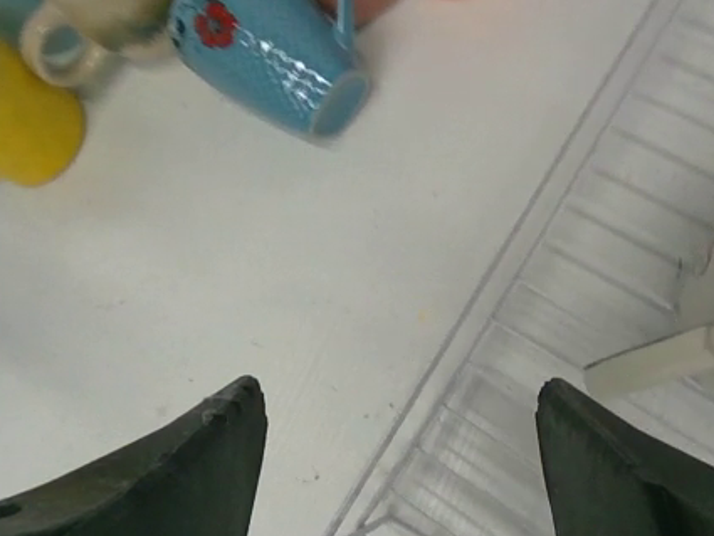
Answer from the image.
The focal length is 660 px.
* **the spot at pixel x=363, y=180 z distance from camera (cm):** 42.7
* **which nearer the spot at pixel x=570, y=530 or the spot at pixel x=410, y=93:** spot at pixel x=570, y=530
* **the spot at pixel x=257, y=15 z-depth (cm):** 38.5
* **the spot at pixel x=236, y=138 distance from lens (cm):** 46.2
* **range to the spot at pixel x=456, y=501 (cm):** 36.4
